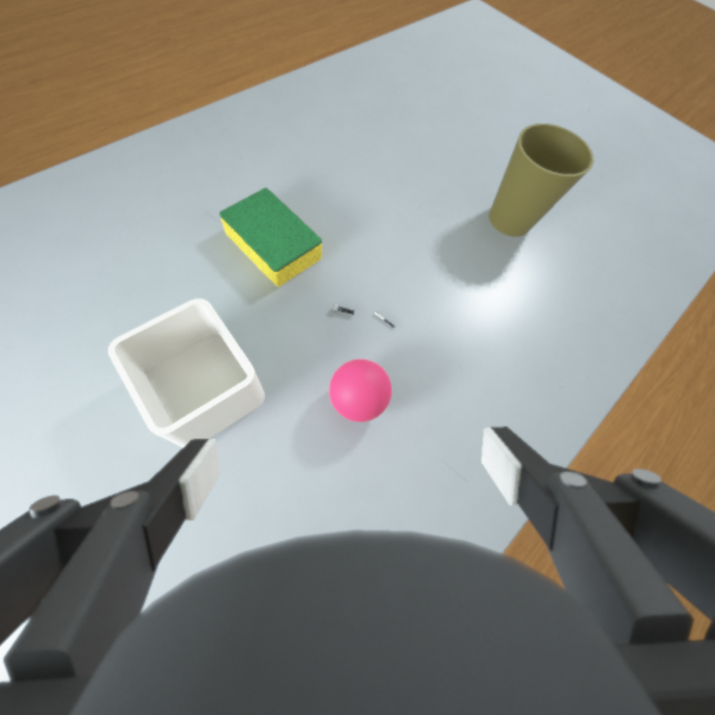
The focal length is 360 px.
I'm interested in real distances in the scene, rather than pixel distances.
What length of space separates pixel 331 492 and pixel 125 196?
412mm

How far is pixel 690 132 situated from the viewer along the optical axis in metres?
0.590

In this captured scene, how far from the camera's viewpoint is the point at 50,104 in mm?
1653

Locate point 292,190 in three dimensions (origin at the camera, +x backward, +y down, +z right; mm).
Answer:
(-453, -212, -83)

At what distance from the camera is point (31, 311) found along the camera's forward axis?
35.7 cm

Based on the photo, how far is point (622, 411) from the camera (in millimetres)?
1316

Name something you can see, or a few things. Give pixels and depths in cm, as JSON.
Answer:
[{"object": "ball", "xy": [360, 390], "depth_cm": 29.9}, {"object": "bin", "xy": [186, 374], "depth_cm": 34.4}, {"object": "cup", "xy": [536, 183], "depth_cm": 37.7}, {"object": "sponge", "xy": [272, 236], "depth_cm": 38.0}, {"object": "bolt", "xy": [342, 310], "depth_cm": 38.4}]

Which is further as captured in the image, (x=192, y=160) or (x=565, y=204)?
(x=565, y=204)

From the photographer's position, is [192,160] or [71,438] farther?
[192,160]

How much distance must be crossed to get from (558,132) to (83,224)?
542mm

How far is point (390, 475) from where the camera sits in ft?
1.077

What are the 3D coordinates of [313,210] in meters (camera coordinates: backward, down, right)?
(-0.443, -0.183, -0.055)

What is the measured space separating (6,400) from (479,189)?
0.573m

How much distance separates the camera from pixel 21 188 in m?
0.414

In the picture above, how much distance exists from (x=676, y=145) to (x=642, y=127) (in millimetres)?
61

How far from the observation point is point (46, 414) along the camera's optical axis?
32.1cm

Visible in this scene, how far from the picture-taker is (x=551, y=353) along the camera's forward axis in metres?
0.395

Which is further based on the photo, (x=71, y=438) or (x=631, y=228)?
(x=631, y=228)
